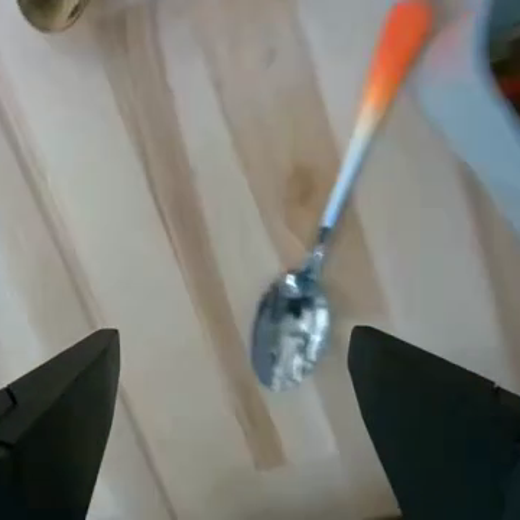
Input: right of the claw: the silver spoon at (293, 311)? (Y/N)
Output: Y
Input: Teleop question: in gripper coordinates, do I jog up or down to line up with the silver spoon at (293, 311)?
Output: down
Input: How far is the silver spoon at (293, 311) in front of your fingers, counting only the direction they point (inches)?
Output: 3.9 in
